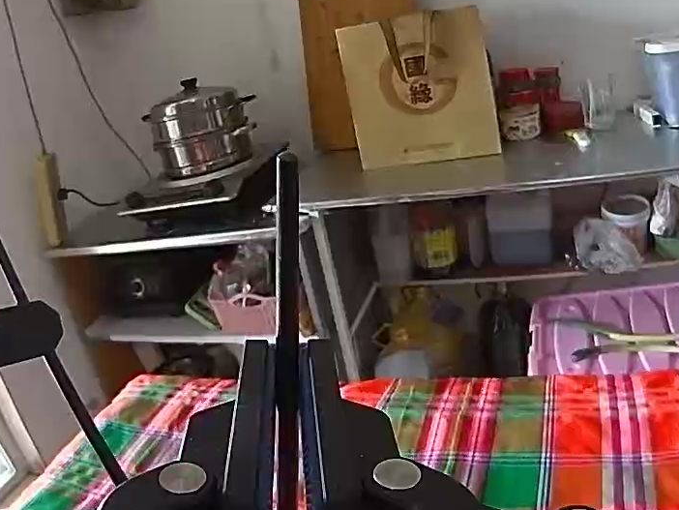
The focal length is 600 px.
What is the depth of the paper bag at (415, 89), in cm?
128.5
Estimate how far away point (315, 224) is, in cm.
121.6
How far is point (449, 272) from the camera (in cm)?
146.9
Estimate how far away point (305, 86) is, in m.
1.596
